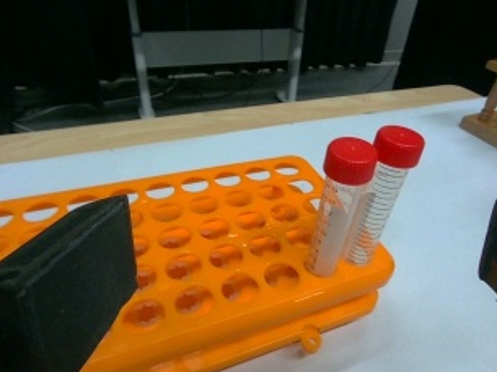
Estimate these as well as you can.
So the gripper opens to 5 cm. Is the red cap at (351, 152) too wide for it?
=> No.
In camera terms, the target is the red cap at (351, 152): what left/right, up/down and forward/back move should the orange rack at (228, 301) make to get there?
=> Right by 5.2 cm, then up by 6.7 cm, then back by 2.5 cm.
